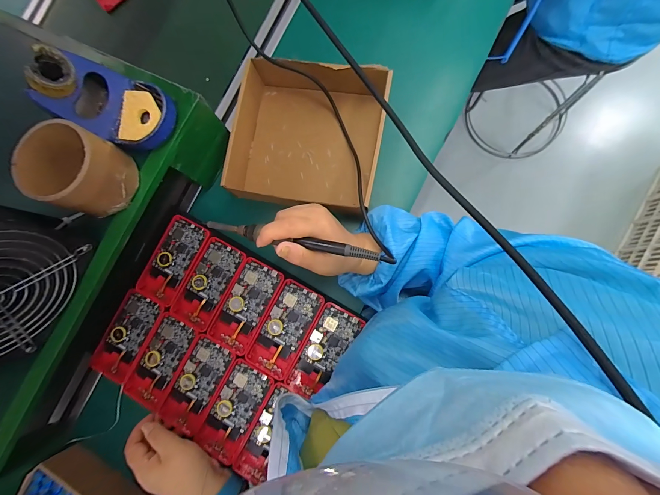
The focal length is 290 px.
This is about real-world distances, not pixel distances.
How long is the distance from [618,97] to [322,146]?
1471 mm

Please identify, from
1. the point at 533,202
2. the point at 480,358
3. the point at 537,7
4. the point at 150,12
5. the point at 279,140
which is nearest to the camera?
the point at 480,358

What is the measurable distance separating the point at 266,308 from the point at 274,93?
1.065ft

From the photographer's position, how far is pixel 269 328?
0.384 m

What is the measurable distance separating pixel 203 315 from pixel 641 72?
1.738 metres

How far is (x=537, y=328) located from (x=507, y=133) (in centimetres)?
116.4

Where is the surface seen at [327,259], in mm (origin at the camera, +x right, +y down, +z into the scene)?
(-3, 13, 311)

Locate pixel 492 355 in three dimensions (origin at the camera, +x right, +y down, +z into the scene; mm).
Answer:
(102, 67, 181)

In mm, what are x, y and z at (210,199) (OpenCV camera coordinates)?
(-179, -71, 436)

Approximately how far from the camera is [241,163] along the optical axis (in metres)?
0.421

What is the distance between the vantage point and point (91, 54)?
36.5 centimetres

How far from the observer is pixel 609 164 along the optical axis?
3.493 ft

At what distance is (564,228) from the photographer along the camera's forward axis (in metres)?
1.065

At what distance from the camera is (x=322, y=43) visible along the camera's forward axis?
474 mm

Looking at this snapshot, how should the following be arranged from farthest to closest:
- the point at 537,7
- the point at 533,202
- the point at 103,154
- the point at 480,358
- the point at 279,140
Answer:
the point at 533,202 > the point at 537,7 > the point at 279,140 > the point at 103,154 > the point at 480,358

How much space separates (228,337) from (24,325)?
0.203 meters

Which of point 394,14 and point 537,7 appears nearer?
point 394,14

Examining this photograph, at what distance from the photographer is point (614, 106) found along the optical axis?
119.7cm

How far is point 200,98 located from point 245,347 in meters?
0.318

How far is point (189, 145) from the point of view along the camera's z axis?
1.169 ft

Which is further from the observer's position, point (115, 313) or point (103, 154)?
point (115, 313)

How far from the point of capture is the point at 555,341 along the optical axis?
169 millimetres

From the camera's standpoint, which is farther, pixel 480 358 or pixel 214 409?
pixel 214 409
